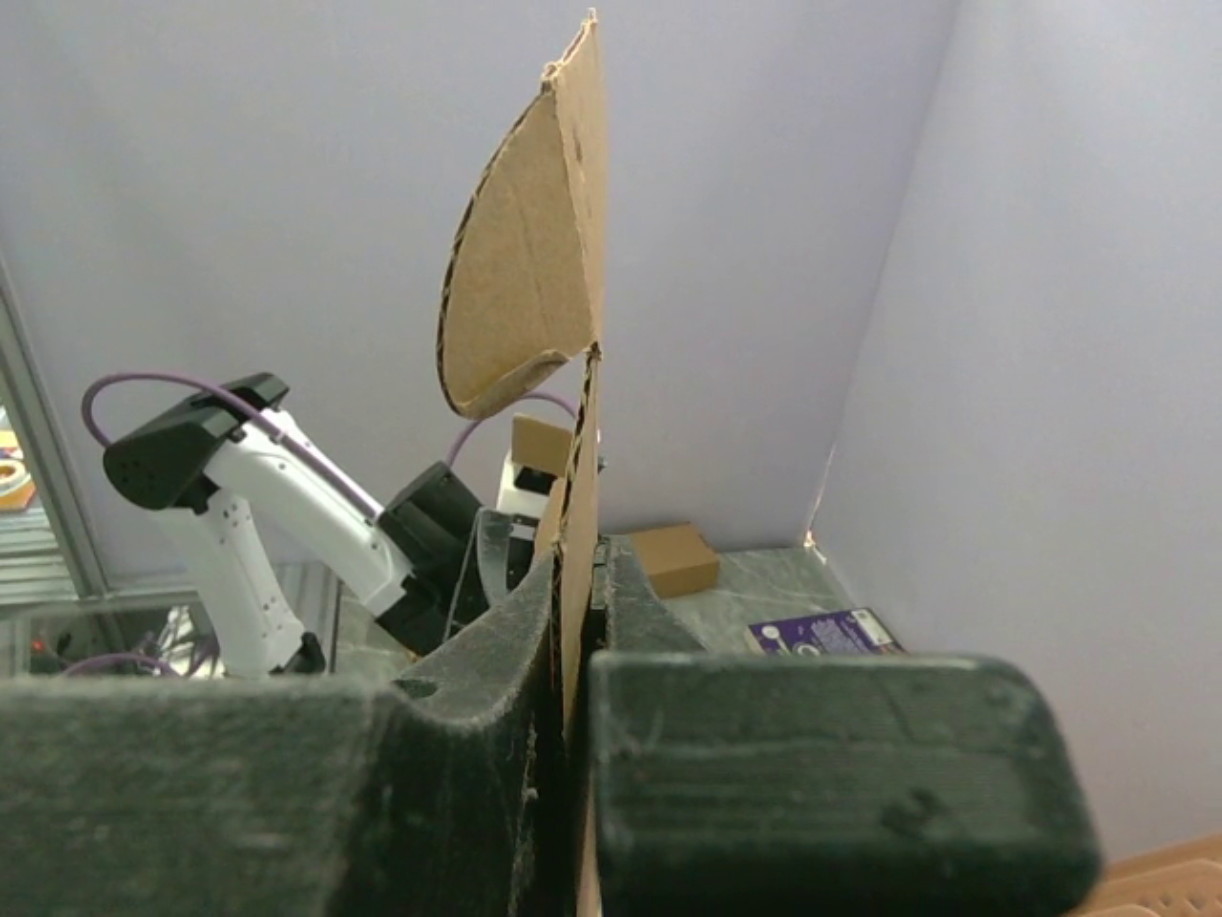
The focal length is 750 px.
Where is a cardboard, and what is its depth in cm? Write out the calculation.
Location: (680, 564)
Edges: (669, 527), (684, 592)
Size in pixels = √((684 - 669)² + (592 - 527)²) = 67 px
True size ≈ 10.0 cm
Distance from the camera = focal length · true size / size in pixels = 750 · 10.0 / 67 = 111.9 cm
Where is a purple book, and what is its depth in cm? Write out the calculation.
Location: (850, 631)
Edges: (747, 631), (886, 631)
Size in pixels = 886 - 747 = 139 px
True size ≈ 19.8 cm
Distance from the camera = focal length · true size / size in pixels = 750 · 19.8 / 139 = 106.8 cm
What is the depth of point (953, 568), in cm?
91.3
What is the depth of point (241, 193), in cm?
77.0
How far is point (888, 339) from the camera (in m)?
1.010
